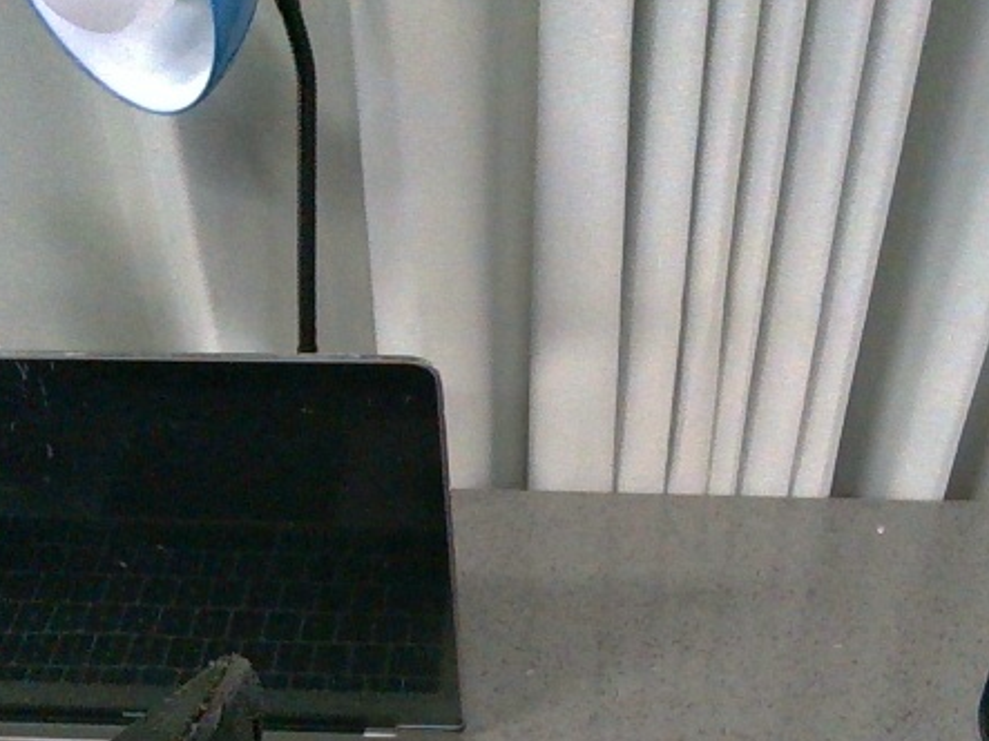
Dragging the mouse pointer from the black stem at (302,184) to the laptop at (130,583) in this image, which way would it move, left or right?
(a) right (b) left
b
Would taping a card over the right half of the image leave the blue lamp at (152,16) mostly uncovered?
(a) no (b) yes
b
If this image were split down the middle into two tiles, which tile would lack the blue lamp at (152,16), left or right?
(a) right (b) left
a
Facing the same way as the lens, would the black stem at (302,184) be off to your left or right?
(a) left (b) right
a
